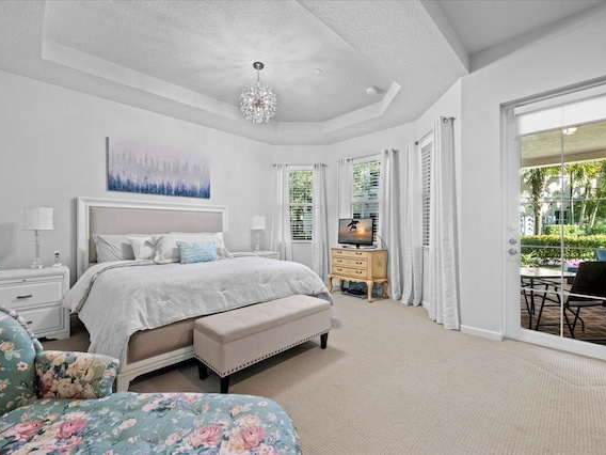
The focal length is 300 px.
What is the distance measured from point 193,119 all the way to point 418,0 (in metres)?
3.33

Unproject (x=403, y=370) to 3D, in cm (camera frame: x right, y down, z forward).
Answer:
(81, 114, 240)

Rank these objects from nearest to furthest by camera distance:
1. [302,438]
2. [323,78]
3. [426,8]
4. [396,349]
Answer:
[302,438] → [426,8] → [396,349] → [323,78]

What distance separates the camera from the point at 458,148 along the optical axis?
331 centimetres

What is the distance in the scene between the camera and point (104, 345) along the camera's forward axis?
82.6 inches

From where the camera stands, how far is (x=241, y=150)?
5.22 meters

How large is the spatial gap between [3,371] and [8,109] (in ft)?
10.8

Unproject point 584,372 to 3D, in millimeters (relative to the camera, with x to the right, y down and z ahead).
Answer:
(2175, 1117, 2321)

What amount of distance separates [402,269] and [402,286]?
0.27 meters

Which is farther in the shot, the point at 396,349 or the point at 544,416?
the point at 396,349

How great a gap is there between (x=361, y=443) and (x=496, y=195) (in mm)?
2583

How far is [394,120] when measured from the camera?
459cm

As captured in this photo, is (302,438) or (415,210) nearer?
(302,438)

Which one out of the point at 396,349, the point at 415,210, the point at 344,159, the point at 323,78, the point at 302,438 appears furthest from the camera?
the point at 344,159

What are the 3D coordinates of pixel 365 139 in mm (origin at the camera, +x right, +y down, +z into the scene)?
(1103, -1558, 5284)

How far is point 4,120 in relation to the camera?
10.2 feet

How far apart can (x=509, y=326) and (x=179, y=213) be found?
13.9 ft

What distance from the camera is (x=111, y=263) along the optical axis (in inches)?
122

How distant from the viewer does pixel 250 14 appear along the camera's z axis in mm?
2540

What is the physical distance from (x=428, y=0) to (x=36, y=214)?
3.98 metres

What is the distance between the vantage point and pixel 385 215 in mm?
4985

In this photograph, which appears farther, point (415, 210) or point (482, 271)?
point (415, 210)

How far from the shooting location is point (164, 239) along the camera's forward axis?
11.4ft
